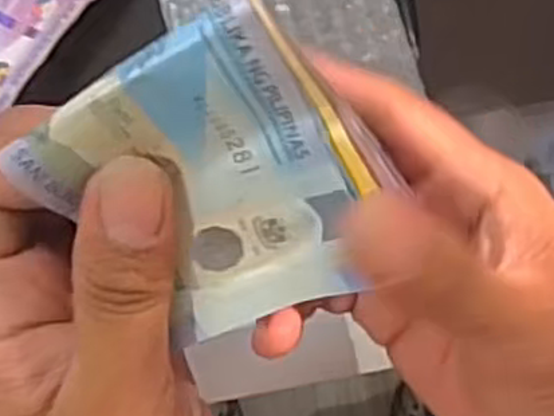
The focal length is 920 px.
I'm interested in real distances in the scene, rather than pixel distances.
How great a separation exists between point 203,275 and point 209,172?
1.20 inches

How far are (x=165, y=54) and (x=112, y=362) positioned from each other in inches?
2.91

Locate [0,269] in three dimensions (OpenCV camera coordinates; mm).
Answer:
(-66, 15, 231)

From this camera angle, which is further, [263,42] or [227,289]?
[227,289]

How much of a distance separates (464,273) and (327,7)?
0.170 m

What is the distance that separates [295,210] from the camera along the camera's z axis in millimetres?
229

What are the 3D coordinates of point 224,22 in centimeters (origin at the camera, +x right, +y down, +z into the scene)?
(-1.1, -4.0, 20.2)

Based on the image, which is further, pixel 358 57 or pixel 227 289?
pixel 358 57

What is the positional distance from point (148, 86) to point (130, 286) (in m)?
0.049

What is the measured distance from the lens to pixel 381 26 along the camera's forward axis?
356mm

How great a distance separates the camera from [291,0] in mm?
358

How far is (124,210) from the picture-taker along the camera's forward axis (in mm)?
222

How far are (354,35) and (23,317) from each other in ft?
0.587

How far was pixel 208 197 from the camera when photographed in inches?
9.15

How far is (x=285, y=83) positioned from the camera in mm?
211

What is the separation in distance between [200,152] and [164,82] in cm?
2.2

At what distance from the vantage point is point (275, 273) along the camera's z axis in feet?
0.790

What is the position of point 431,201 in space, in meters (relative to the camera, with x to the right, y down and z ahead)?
(0.044, -0.002, 0.260)

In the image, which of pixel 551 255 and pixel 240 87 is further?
pixel 551 255

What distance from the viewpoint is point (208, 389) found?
1.170 feet

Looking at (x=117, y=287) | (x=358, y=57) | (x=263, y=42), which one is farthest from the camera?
(x=358, y=57)

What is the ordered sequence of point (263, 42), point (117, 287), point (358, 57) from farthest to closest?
point (358, 57)
point (117, 287)
point (263, 42)

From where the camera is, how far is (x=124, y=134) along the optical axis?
216mm
